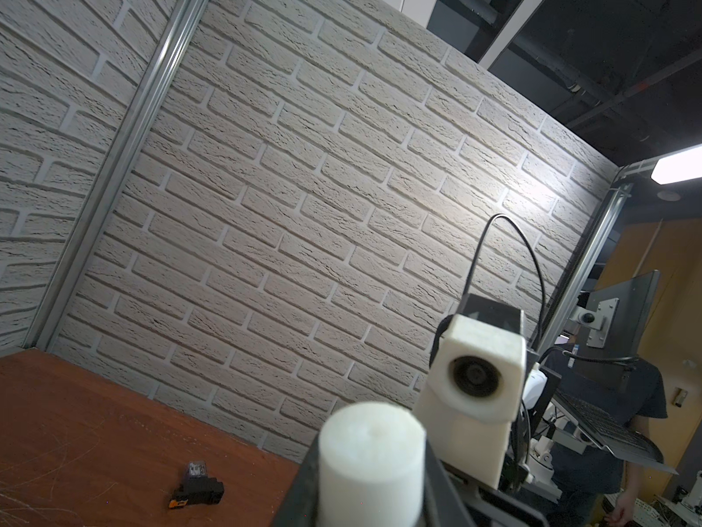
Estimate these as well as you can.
Q1. The white glue stick tube at (372,460) closer than the point at (567,445)?
A1. Yes.

Q2. The point at (168,453) closer than the point at (510,224)?
A2. Yes.

Q3. The point at (84,471) closer than the point at (437,386)?
A3. No.

Q4. The point at (155,507) closer than the point at (539,294)?
A4. Yes.

Q5. Please give distance of the point at (539,294) from the white glue stick tube at (372,460). Reply in plain English.
A5. Straight line: 805 mm.

